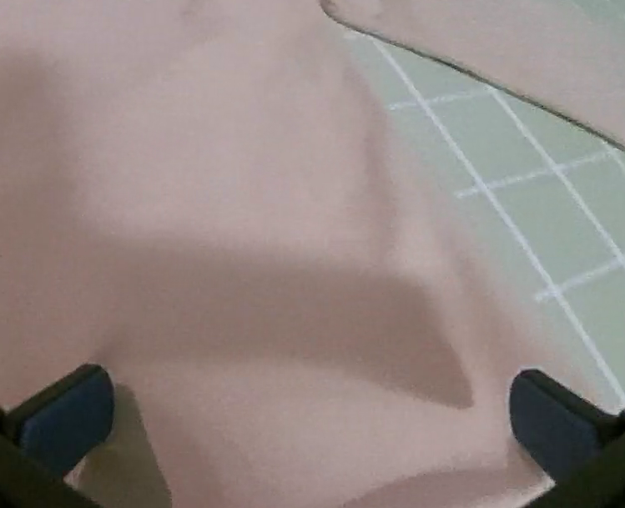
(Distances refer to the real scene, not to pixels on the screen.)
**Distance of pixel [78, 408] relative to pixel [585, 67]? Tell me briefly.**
Around 276 millimetres.

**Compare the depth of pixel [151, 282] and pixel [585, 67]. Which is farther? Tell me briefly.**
Pixel [585, 67] is more distant.

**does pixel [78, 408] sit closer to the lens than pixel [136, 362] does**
yes

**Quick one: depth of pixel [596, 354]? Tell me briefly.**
It's roughly 185 millimetres from the lens.

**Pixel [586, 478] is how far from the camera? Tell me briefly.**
I'd say 70 millimetres.

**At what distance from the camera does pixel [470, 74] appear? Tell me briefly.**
About 260 millimetres.

